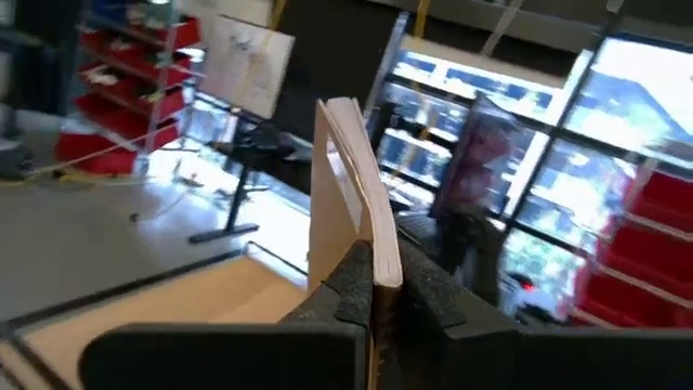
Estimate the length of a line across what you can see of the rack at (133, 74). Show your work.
Actual size ≈ 103.5 cm
Edges: (74, 77), (183, 97)
Size in the image = √((183 − 74)² + (97 − 77)²) = 111 px
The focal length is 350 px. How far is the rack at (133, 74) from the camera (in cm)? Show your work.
Distance from the camera = focal length × actual size ÷ size in the image = 350 × 103.5 ÷ 111 = 326.4 cm
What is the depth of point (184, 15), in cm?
322.8
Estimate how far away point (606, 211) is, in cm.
243.7
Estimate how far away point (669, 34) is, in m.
2.339
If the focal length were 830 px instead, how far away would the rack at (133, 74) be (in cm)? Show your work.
Distance from the camera = focal length × actual size ÷ size in the image = 830 × 103.5 ÷ 111 = 773.9 cm
